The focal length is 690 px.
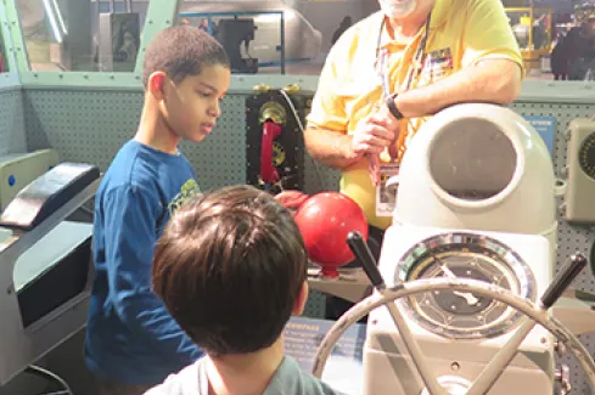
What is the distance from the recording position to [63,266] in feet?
7.41

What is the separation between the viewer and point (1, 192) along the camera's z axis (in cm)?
290

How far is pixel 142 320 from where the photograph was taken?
1545 millimetres

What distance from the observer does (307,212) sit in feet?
5.73

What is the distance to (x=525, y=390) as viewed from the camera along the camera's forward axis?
137 centimetres

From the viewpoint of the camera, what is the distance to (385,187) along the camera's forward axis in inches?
82.1

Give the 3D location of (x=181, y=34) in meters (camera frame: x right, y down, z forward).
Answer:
(-0.30, -0.43, 1.78)

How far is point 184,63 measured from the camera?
5.69ft

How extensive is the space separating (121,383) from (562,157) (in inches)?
68.8

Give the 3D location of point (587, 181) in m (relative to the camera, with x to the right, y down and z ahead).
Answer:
(1.02, -0.06, 2.49)

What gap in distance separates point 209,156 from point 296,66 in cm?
169

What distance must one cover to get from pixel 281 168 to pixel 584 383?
55.9 inches

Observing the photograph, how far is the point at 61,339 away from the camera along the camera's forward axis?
2200mm

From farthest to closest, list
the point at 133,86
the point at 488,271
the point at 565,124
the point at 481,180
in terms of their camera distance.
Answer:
the point at 133,86 > the point at 565,124 > the point at 481,180 > the point at 488,271

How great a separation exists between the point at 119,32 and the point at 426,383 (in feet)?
9.15

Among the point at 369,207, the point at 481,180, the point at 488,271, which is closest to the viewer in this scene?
the point at 488,271

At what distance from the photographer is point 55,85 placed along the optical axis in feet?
10.4

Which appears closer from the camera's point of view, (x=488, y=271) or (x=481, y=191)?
(x=488, y=271)

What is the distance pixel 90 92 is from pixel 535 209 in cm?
221

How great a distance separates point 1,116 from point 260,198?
2522mm

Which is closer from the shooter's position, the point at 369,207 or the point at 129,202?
the point at 129,202

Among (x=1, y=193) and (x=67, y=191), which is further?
(x=1, y=193)

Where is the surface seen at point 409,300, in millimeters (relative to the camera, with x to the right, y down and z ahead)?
(229, 212, 1447)
